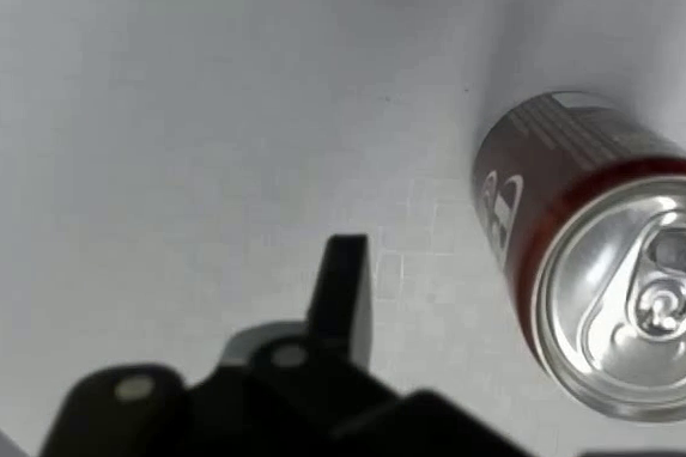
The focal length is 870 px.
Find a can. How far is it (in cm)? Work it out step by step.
Pixel: (638, 249)
Endpoints: (551, 376), (685, 154)
Size in pixels = √((685 − 551)² + (376 − 154)²) = 259 px
True size ≈ 5.3 cm
Distance from the camera = focal length × true size / size in pixels = 870 × 5.3 / 259 = 17.8 cm
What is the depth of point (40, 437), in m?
0.284
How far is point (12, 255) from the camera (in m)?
0.269
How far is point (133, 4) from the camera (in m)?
0.255
